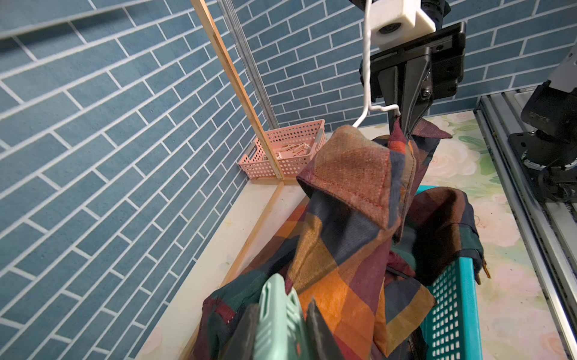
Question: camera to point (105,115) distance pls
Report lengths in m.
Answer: about 0.424 meters

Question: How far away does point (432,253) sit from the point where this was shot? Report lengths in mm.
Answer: about 326 millimeters

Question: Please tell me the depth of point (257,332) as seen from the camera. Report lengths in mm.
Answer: about 67 millimeters

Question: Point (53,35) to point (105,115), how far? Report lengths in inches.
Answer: about 5.3 inches

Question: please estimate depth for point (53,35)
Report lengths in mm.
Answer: about 363 millimeters

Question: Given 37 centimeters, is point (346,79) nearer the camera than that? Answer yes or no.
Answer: no

